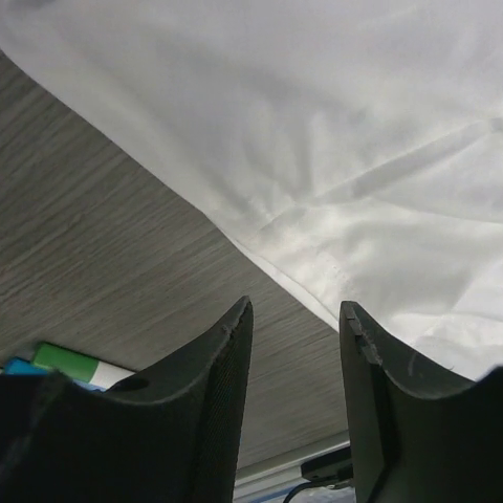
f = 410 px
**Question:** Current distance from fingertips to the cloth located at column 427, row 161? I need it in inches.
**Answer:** 2.7 in

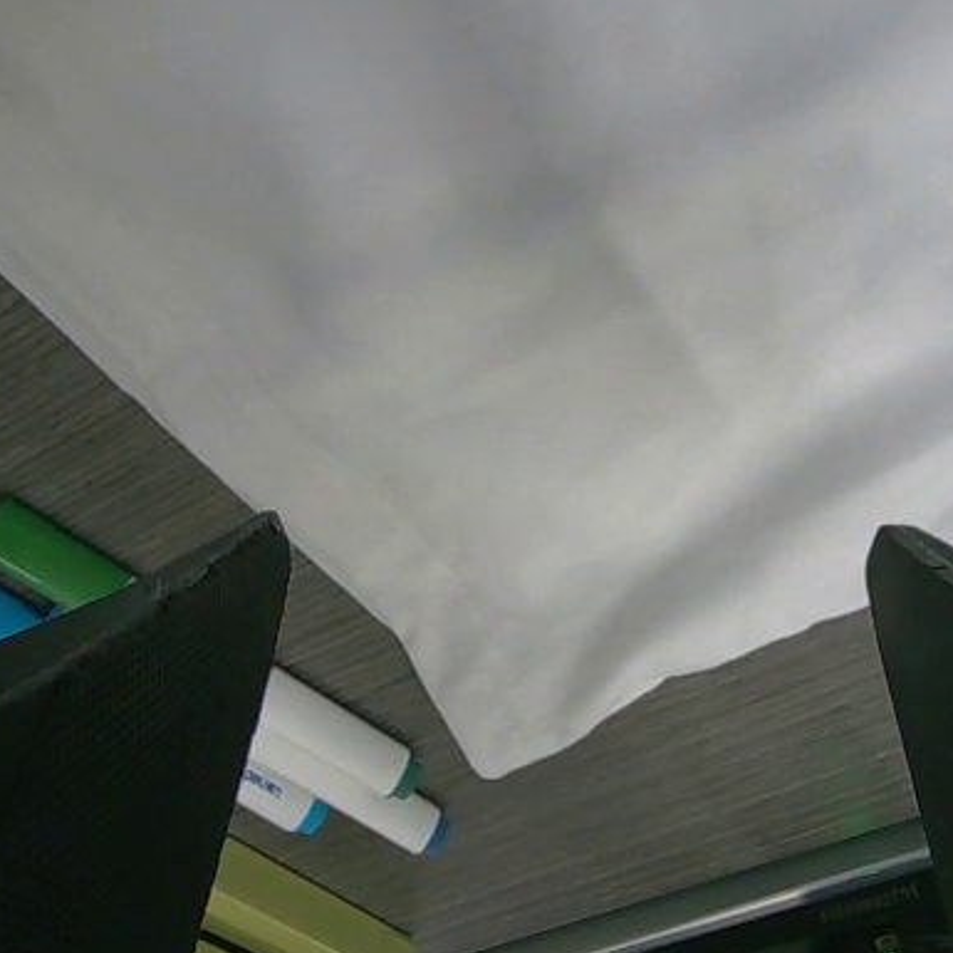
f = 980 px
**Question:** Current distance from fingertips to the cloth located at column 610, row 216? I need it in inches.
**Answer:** 2.1 in

